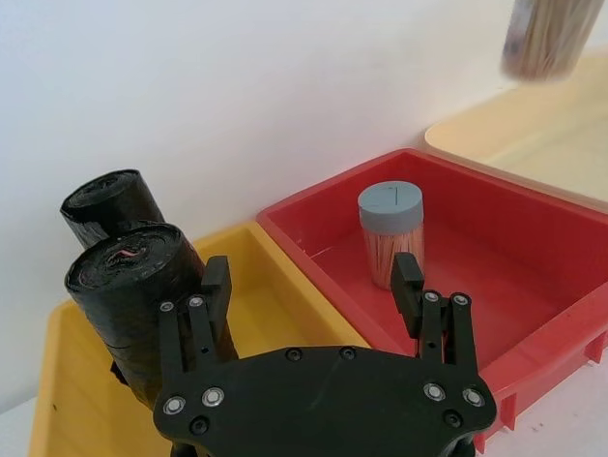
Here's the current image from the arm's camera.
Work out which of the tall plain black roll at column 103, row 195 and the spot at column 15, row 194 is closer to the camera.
tall plain black roll at column 103, row 195

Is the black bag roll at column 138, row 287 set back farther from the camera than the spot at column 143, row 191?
no

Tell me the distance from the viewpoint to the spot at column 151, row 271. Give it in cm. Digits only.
14.2

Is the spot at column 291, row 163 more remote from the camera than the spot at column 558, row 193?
yes

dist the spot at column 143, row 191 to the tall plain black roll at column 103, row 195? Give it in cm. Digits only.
2.5

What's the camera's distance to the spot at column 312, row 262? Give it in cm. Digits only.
29.0

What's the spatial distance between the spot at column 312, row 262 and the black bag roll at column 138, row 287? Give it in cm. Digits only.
16.5

